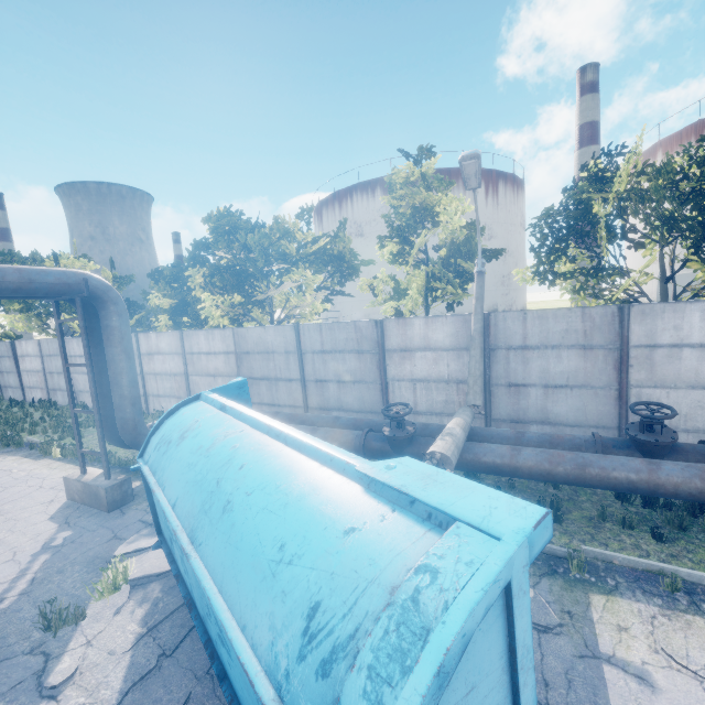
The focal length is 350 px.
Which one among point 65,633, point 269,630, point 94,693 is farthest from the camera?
point 65,633

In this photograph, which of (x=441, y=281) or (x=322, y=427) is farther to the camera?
(x=441, y=281)

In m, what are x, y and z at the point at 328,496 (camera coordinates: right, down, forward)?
(-0.18, 1.11, 2.71)

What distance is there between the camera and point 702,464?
548 cm

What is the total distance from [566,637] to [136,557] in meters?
6.71

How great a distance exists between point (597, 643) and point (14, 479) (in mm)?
13762

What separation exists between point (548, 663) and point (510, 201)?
287 feet

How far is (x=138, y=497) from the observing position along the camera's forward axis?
27.7 ft

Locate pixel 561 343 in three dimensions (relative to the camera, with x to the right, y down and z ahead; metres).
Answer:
(5.00, -0.22, 8.44)

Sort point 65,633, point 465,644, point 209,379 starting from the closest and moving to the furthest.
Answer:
point 465,644 < point 65,633 < point 209,379

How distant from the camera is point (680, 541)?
5664 mm

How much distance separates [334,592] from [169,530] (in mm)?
3749

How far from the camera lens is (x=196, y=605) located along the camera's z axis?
412cm

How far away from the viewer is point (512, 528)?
190 cm

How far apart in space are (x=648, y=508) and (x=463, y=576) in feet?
23.6

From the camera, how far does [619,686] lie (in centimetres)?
365

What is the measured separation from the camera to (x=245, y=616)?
236cm

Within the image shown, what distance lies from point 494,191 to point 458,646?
84997mm

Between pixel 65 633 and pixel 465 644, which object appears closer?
pixel 465 644

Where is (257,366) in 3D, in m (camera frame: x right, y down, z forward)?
(-3.41, 0.49, 12.62)

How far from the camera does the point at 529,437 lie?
23.6ft

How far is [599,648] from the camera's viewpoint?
160 inches

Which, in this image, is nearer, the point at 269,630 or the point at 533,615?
the point at 269,630
